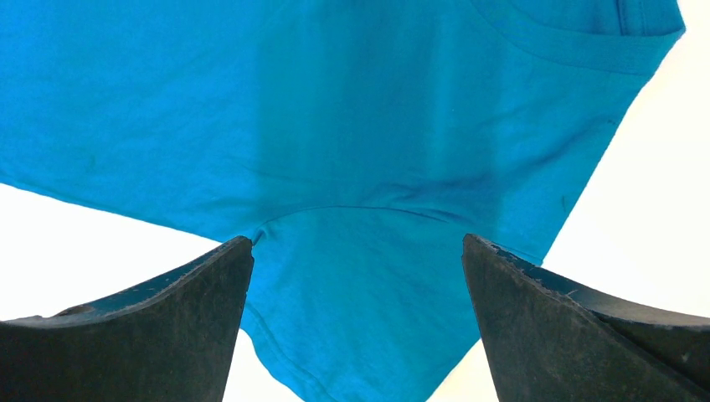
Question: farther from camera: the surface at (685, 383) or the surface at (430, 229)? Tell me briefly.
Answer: The surface at (430, 229), by depth.

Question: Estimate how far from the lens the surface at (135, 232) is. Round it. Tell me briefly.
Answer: The surface at (135, 232) sits about 30cm away.

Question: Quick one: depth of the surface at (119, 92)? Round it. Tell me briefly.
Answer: The surface at (119, 92) sits about 29cm away.

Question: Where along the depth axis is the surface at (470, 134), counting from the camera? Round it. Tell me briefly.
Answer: Looks like 21cm.

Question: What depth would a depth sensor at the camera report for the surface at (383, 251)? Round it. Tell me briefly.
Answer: Around 24cm.

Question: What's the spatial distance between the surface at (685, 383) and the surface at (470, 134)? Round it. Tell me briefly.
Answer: It's about 18cm.

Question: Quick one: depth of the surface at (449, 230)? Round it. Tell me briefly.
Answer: Around 22cm.

